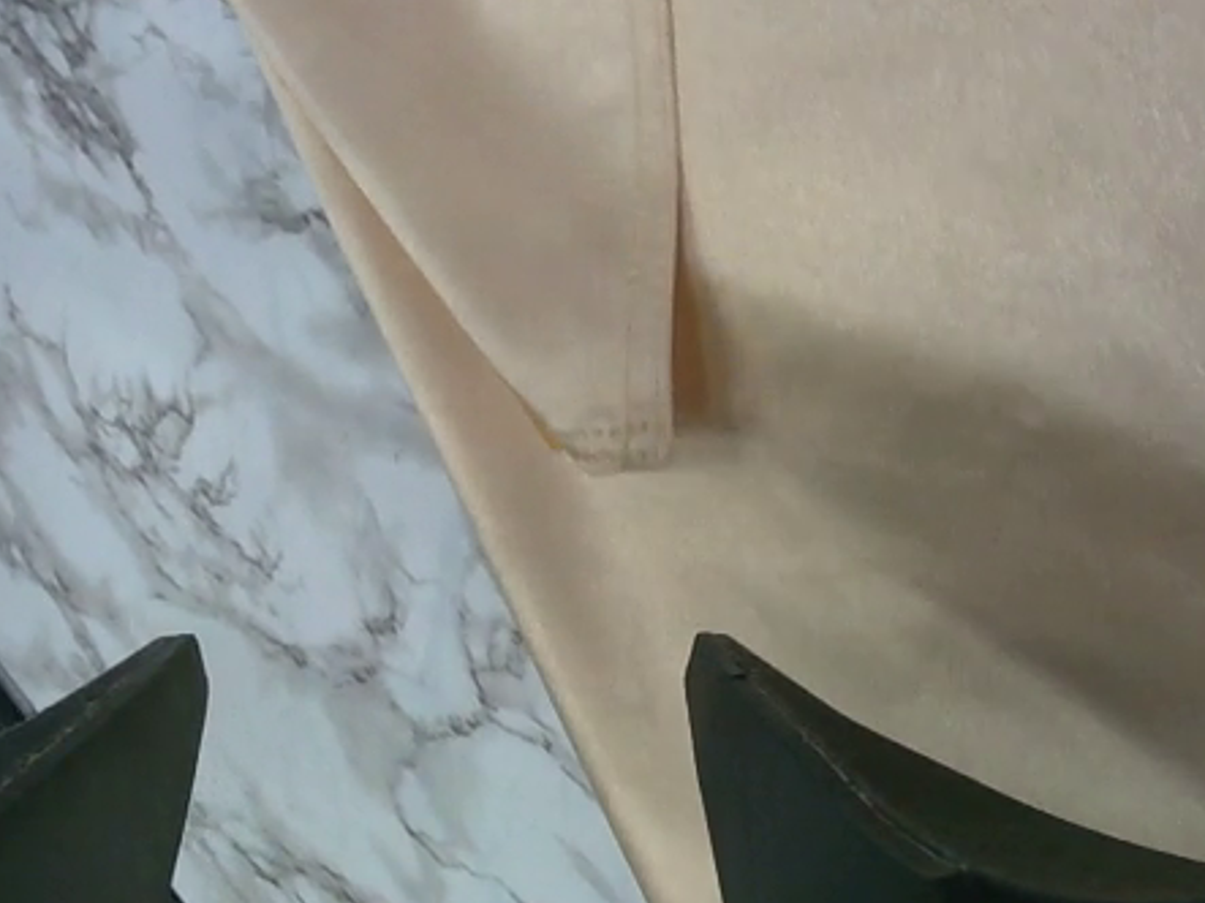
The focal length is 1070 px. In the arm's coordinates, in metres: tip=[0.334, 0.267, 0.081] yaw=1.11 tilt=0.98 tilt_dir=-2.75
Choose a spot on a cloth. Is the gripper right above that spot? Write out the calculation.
Cloth: at (983, 134)
Going straight down, the gripper lands at: (713, 561)
Error right in the picture: about 0.040 m
Error up in the picture: about 0.069 m
Picture right, in the arm's axes = (cos(yaw), sin(yaw)) = (cos(1.11), sin(1.11)) = (0.445, 0.896)
Picture up, in the arm's axes = (-sin(yaw), cos(yaw)) = (-0.896, 0.445)
Move = error right * picture right + error up * picture up = 0.040 * (0.445, 0.896) + 0.069 * (-0.896, 0.445) = (-0.044, 0.067) m
Goal = tip + move = (0.334, 0.267) + (-0.044, 0.067) = (0.290, 0.334) m
Length of the move = sqrt((-0.044)^2 + 0.067^2) = 0.080 m
Lined up (within 0.02 m)? 0.080 >= 0.02, so no
